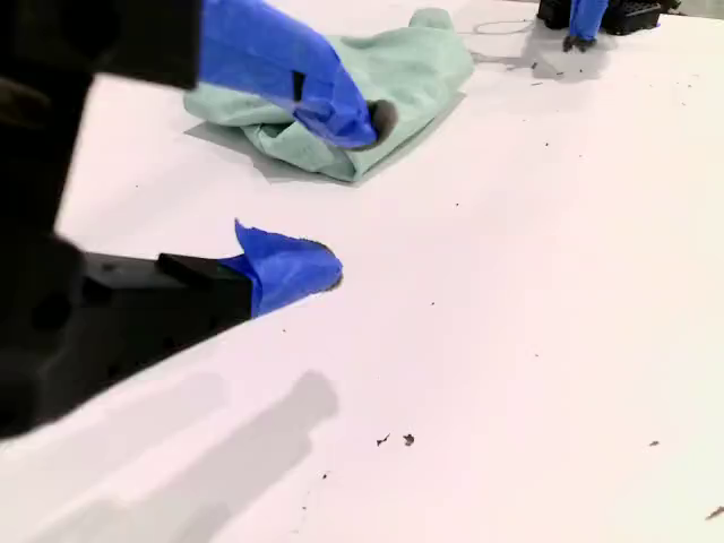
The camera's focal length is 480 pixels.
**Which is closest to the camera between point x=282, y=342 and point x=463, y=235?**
point x=282, y=342

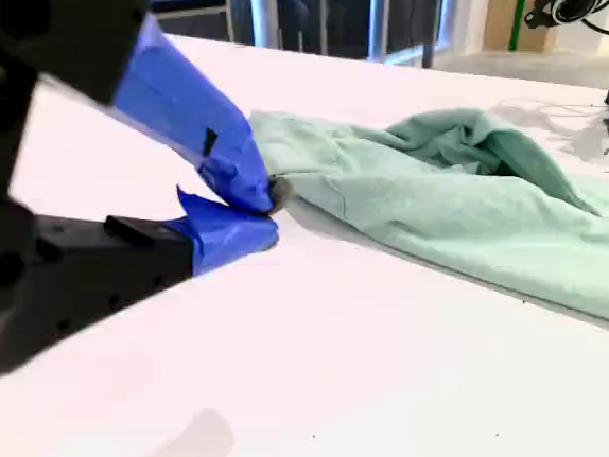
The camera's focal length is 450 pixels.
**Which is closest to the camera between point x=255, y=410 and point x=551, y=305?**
point x=255, y=410

